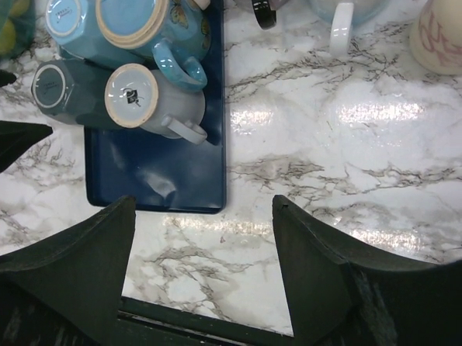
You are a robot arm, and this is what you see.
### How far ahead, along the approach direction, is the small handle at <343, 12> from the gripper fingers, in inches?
7 in

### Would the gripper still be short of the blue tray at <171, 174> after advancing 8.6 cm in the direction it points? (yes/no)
yes

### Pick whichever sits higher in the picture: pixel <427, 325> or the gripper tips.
the gripper tips

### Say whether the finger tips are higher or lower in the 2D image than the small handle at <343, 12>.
lower

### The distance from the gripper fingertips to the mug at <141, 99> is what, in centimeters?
20 cm

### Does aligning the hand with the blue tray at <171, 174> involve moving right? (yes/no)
no

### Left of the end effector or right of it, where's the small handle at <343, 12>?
right

